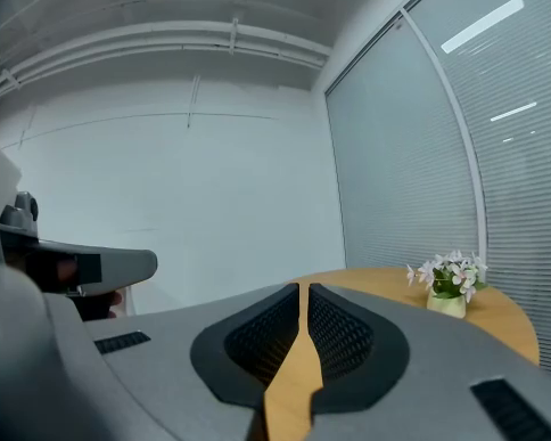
> Estimate how far from the lens the flowers is. Tell me briefly.
About 0.31 m.
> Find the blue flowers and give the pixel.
I can't find the blue flowers in this picture.
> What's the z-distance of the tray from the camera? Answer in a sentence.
I can't find the tray in this picture.
